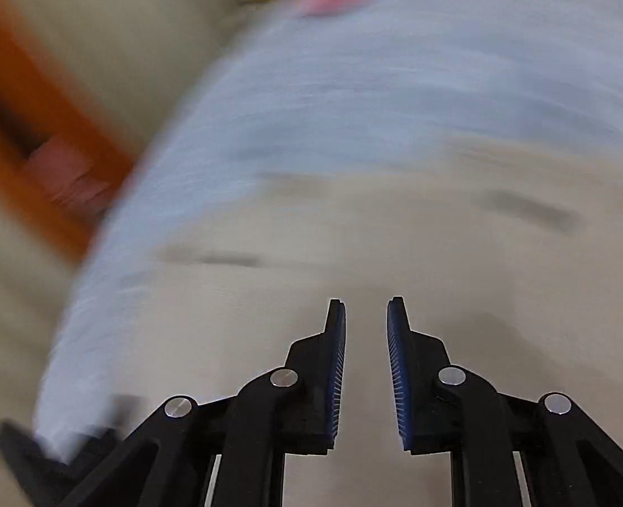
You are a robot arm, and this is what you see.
Quick one: depth of the cream sweater at (475,297) (cm)?
14.6 cm

Give the 3D distance separating the cream sweater at (475,297) and the surface at (272,183). Measure in cm.
19.6 cm

From the camera, how far is the surface at (589,128) (cm)?
14.4 cm

which of the surface at (511,173) and the surface at (186,17) does the camera see from farther away
the surface at (186,17)

Where along the depth axis is the surface at (401,251), counting from the camera (cm)?
18.2 cm

farther from camera: the surface at (232,311) than the surface at (272,183)? (yes/no)
no

